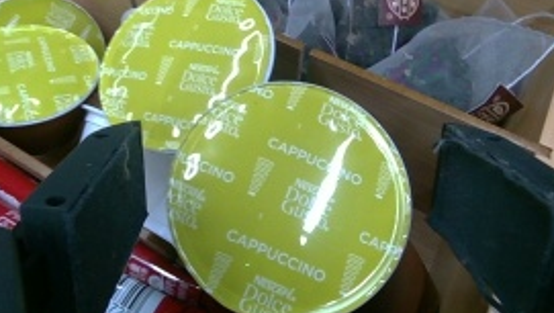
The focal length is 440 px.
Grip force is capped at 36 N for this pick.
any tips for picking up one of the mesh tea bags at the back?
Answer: Pinch it gently and lift slowly so the thin mesh doesn't tear and the string doesn't snag.
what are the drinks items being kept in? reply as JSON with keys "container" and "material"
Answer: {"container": "box with divided compartments", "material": "looks like wood"}
Is distance camera to the surface at (199, 21) smaller than 20 cm? Answer yes or no.
Answer: yes
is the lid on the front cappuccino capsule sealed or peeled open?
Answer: The lid looks sealed and intact.
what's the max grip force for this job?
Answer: 36 N
I want to know how far the cappuccino capsule at pixel (289, 203) is from the camera. (Unit: cm) Just the number.
Answer: 9.6
